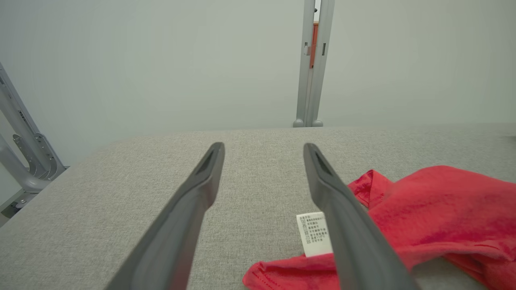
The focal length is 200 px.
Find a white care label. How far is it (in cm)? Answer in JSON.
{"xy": [311, 222], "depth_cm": 15.7}
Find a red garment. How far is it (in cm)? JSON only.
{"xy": [443, 212], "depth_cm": 15.1}
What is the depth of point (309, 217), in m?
0.158
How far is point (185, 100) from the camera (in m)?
0.688
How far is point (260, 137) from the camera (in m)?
0.381
